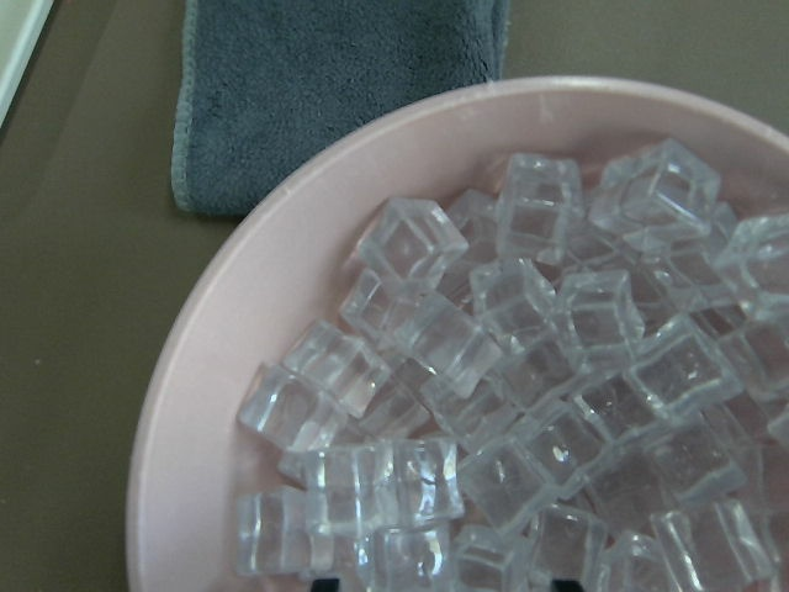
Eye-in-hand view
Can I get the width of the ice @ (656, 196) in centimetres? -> 3.1
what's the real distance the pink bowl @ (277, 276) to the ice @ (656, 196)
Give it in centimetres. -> 10.5
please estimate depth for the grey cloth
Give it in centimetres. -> 22.3
